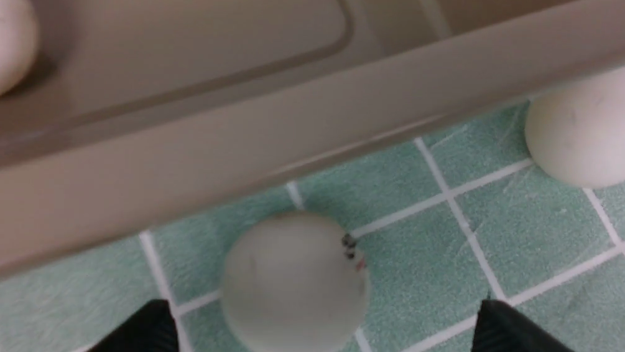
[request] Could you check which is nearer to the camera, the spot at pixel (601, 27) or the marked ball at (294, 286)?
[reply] The spot at pixel (601, 27).
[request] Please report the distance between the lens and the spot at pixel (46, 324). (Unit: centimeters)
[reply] 15.4 centimeters.
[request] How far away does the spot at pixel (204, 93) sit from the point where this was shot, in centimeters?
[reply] 18.8 centimeters.
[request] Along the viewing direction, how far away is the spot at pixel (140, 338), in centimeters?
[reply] 9.6 centimeters.
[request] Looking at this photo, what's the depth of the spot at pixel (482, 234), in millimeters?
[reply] 184 millimeters.
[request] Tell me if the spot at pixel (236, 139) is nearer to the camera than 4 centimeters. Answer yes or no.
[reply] No.
